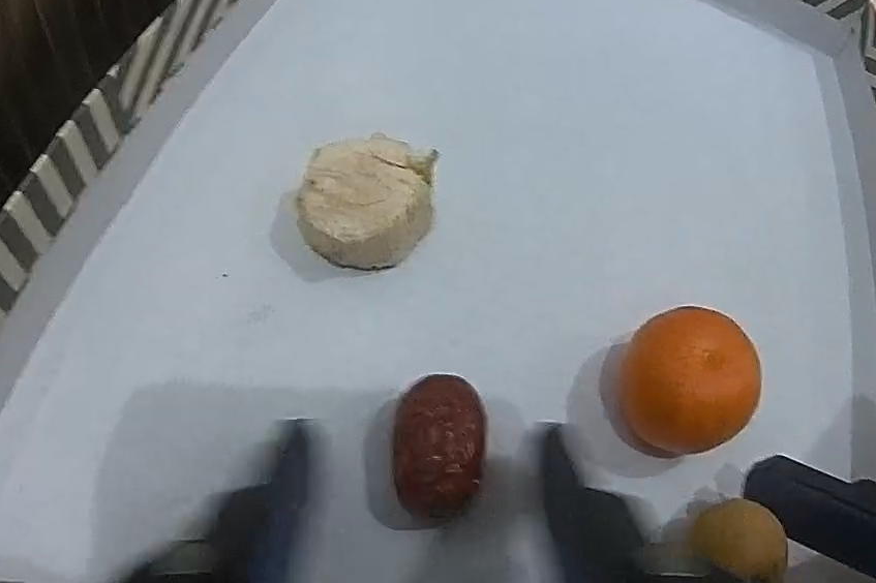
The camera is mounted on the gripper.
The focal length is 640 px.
Give me the signed offset of the red date from the camera along each of the axes x forward, y right, z up, in centimeters.
11.6, 0.4, -3.2
